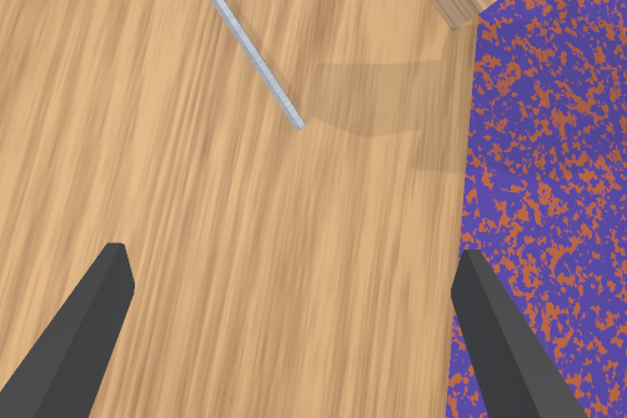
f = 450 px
Input: How big is the sideways gap from the hand to the driver bit at x=256, y=60, and which way?
Output: 18mm to the left.
Input: What's the spacing between the jaw tips and pixel x=602, y=60?
(A) 473mm
(B) 245mm
Output: (B)
Input: How much reach is still needed along the approach axis to get level with the driver bit at x=256, y=60?
(A) 234mm
(B) 500mm
(C) 1071mm
(D) 109mm
Output: (D)
